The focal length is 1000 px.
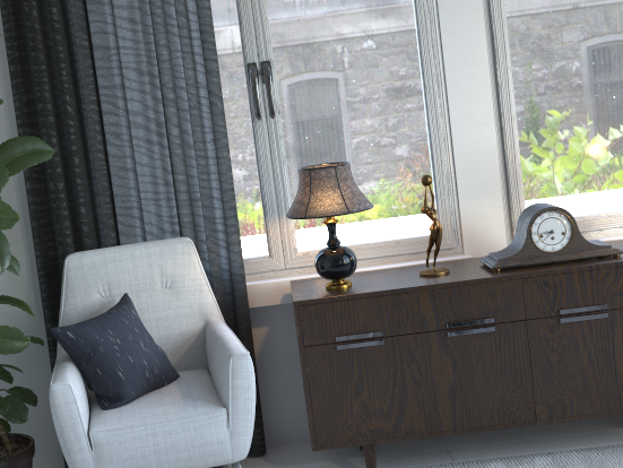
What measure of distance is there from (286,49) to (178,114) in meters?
0.47

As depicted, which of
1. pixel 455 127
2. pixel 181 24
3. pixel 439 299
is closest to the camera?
pixel 439 299

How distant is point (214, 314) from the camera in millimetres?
3330

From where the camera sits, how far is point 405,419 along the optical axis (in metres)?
3.16

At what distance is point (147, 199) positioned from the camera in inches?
133

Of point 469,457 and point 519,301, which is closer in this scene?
point 519,301

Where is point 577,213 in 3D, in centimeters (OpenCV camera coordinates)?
(93, -7, 363)

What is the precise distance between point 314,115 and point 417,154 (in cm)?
39

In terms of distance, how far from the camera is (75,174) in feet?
11.0

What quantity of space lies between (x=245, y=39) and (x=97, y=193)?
2.44 feet

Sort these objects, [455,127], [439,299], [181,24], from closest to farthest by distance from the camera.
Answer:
[439,299]
[181,24]
[455,127]

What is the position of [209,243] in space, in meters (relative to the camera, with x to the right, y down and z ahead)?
(-0.35, 0.03, 3.42)

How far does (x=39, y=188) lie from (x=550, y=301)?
1.72 metres

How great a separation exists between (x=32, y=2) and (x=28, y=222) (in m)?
0.77

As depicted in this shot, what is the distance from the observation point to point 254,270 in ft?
11.7

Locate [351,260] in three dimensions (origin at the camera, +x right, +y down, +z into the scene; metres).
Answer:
(0.12, 0.08, 3.18)

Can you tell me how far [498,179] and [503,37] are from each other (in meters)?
0.49

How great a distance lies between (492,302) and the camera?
3.13 metres

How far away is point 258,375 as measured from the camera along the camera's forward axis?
362 centimetres

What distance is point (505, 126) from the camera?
3.55 meters

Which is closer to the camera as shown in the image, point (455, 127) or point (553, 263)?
point (553, 263)

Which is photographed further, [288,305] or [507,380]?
[288,305]

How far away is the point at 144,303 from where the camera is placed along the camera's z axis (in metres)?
3.27
